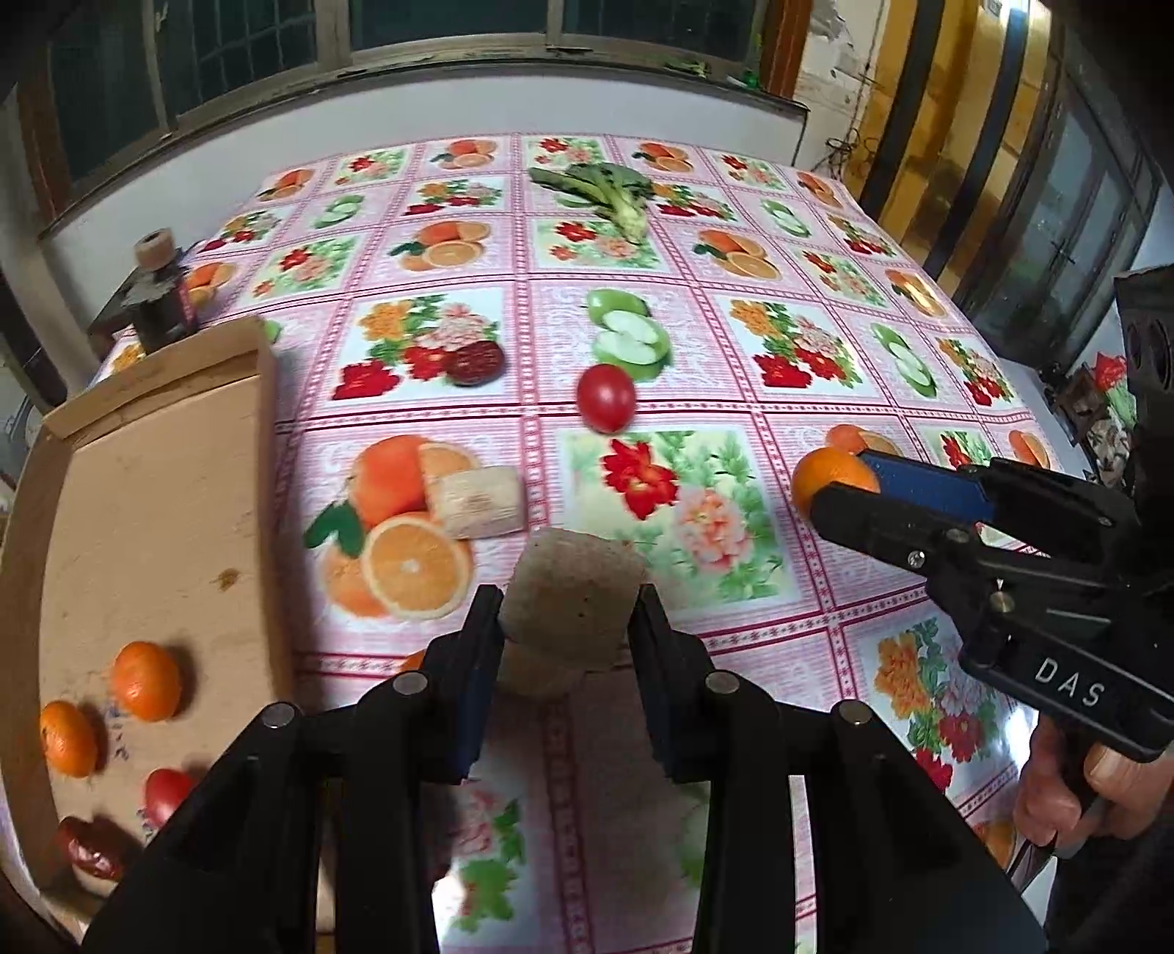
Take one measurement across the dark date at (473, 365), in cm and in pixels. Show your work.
Real size ≈ 3.2 cm
Endpoints: (446, 376), (504, 353)
Size in pixels = √((504 - 446)² + (376 - 353)²) = 62 px
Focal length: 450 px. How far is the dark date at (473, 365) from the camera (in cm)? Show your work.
Distance from the camera = focal length × real size / size in pixels = 450 × 3.2 / 62 = 23.2 cm
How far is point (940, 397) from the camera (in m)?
0.26
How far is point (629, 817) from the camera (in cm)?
12.3
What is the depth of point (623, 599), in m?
0.10
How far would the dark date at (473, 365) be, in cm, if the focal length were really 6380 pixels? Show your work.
Distance from the camera = focal length × real size / size in pixels = 6380 × 3.2 / 62 = 329.3 cm
